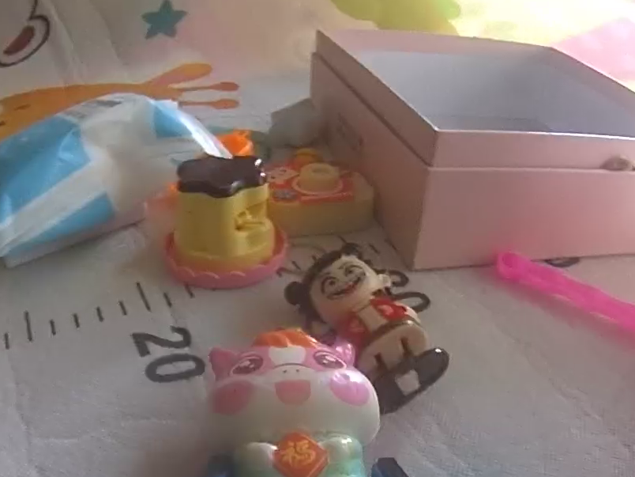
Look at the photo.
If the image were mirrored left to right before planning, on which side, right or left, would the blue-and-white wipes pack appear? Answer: right
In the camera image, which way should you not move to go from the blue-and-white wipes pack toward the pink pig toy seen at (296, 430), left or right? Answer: left
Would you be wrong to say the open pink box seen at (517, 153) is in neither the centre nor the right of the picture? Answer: yes
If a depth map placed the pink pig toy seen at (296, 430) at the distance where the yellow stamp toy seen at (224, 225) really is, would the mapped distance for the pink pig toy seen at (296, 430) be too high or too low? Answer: too high
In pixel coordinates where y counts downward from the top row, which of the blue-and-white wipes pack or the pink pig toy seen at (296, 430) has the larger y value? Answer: the pink pig toy
